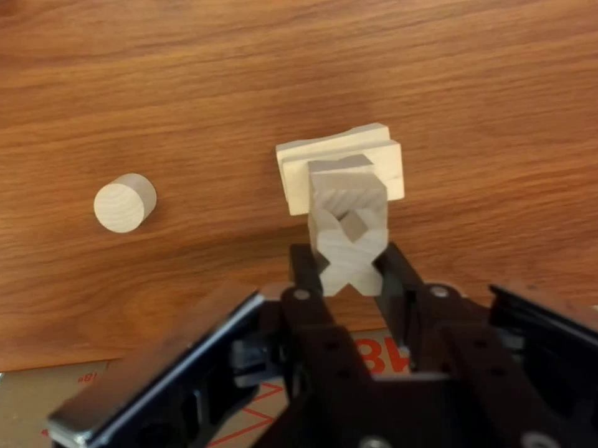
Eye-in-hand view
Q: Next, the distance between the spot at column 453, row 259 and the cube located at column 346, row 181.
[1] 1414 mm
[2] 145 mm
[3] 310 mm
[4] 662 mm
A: [2] 145 mm
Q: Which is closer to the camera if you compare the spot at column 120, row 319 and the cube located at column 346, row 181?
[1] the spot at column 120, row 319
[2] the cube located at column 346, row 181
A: [2] the cube located at column 346, row 181
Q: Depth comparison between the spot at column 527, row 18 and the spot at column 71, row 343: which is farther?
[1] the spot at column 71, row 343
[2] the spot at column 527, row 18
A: [1] the spot at column 71, row 343
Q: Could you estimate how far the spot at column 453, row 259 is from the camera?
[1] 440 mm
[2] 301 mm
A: [2] 301 mm
